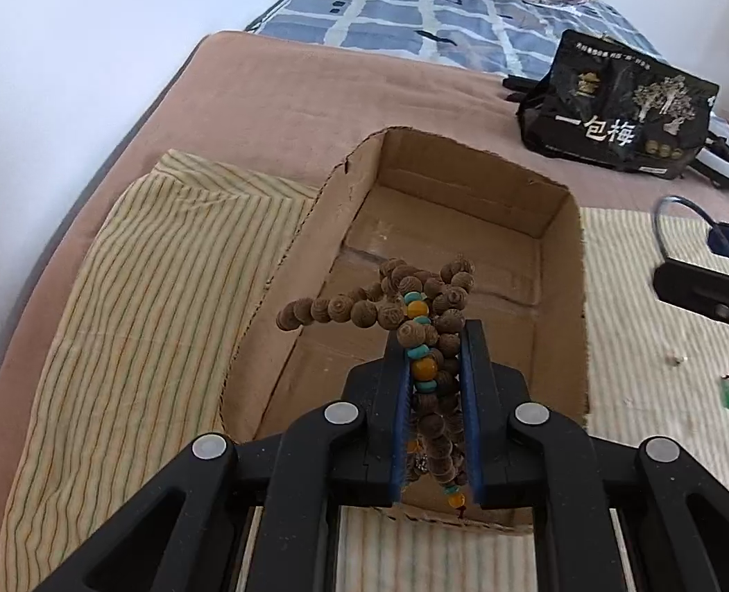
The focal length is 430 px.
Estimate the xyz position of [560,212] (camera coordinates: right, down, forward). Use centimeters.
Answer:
(15.6, -6.4, 31.2)

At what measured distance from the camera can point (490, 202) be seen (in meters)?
0.335

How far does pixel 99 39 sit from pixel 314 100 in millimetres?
248

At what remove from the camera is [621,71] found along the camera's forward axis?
348 millimetres

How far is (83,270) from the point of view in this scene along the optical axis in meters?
0.276

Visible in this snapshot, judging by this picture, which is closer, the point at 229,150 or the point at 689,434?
the point at 689,434

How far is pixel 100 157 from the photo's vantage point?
351 mm

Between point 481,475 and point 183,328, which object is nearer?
point 481,475

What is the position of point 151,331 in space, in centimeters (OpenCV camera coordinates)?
(-14.3, 2.9, 26.2)

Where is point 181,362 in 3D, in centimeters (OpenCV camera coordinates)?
(-11.8, 4.5, 25.5)

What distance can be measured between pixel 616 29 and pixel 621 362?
118.0 cm

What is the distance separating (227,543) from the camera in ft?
0.197

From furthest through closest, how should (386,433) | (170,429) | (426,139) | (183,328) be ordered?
1. (426,139)
2. (183,328)
3. (170,429)
4. (386,433)

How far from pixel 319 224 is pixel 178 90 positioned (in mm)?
301

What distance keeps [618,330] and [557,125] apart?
0.240 meters

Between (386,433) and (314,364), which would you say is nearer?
(386,433)

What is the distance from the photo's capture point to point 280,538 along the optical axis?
5.3 centimetres

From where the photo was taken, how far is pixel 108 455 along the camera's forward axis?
0.217 meters

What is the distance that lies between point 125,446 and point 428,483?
180mm

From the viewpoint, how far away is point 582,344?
22.4 cm

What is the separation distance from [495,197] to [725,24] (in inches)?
75.06

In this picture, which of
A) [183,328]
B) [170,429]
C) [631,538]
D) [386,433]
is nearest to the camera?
[631,538]

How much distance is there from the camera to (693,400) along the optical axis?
26.4 centimetres
